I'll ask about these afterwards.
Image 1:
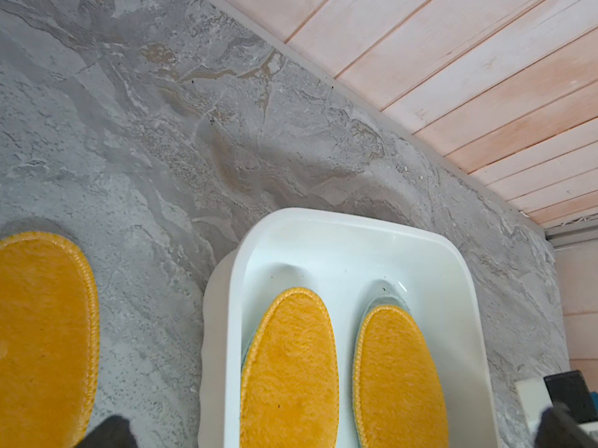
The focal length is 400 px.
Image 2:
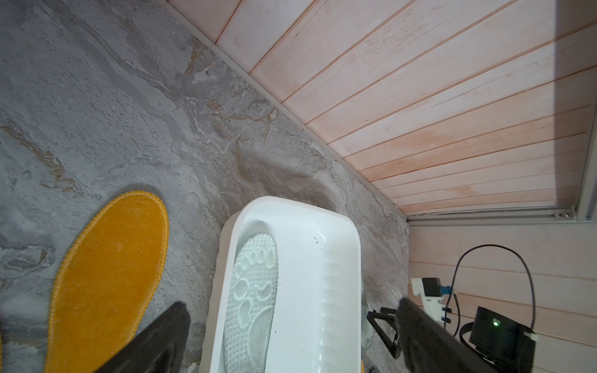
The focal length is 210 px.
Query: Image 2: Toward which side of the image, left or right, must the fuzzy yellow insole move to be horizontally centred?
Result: right
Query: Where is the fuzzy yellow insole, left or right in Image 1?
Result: right
